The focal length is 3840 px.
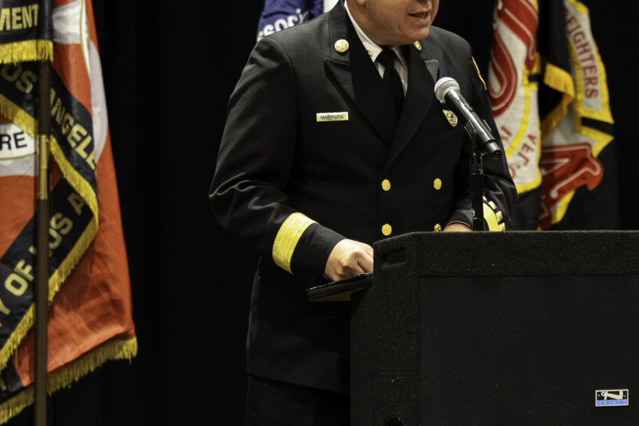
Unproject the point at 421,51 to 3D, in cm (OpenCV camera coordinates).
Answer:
(21, -33, 787)

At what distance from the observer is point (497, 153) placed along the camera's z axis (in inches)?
289

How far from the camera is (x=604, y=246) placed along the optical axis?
22.3 ft

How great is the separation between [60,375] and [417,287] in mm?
3810

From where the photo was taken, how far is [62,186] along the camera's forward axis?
10228 mm

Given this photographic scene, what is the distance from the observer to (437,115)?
25.5 feet

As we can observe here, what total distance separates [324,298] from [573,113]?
4495mm

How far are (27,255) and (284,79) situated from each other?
8.62 feet

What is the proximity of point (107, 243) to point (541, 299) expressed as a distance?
12.2 ft

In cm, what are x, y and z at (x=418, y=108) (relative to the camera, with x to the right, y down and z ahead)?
(20, -21, 767)

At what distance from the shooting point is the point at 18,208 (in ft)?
33.2

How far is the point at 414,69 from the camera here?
306 inches

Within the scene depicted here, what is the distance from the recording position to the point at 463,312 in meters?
6.61

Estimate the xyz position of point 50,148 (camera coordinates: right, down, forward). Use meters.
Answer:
(-0.70, -0.17, 10.09)

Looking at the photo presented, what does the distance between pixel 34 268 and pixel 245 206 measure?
271cm

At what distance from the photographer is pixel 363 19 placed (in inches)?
305

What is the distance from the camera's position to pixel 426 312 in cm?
655
